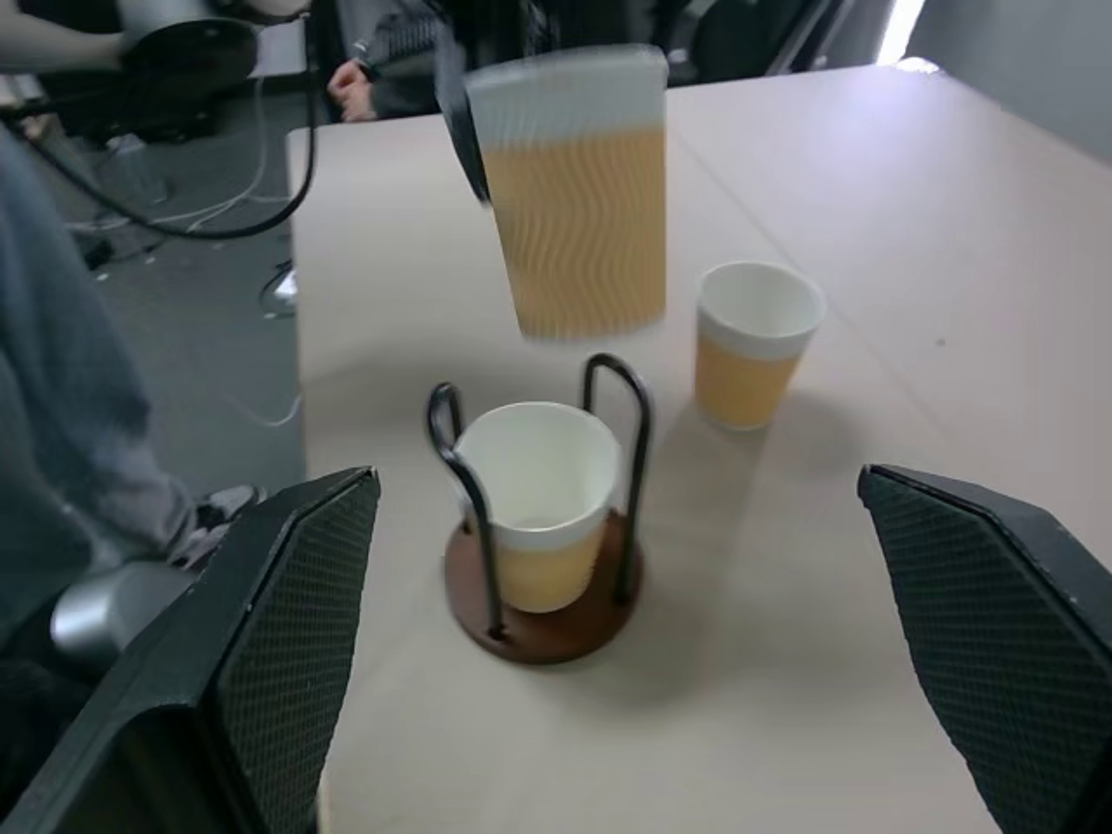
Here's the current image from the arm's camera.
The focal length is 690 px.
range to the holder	33.2 cm
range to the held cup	21.2 cm
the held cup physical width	5.7 cm
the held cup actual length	8.7 cm
